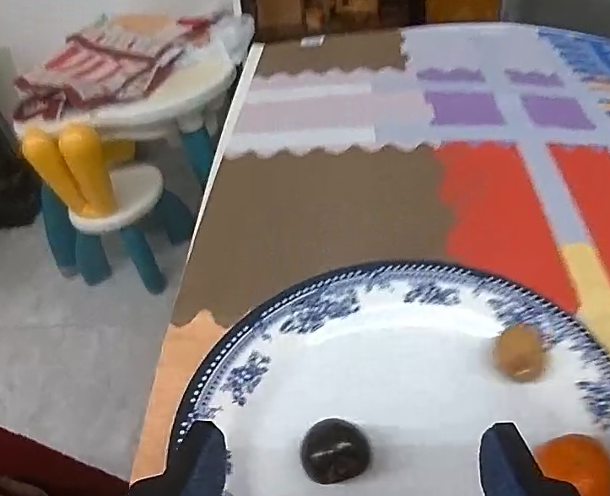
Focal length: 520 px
Question: Could you estimate how far the dark plum at (335, 450) is from the camera?
Answer: 19.5 centimetres

Question: Could you estimate how far the point at (564, 187) is from the camera?
Answer: 34.3 centimetres

Question: Could you estimate how far the plate at (273, 335) is from the camera?
Answer: 26.1 centimetres

